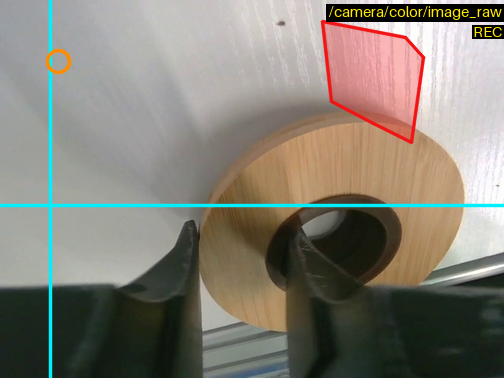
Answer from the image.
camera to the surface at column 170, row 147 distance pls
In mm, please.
130

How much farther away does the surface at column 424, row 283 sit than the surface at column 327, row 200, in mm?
68

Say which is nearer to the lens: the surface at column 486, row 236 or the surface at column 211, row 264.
surface at column 211, row 264

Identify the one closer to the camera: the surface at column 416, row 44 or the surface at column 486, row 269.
surface at column 416, row 44

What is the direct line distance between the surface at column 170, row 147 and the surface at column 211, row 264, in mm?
51

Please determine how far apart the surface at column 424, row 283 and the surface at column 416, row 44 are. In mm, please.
142

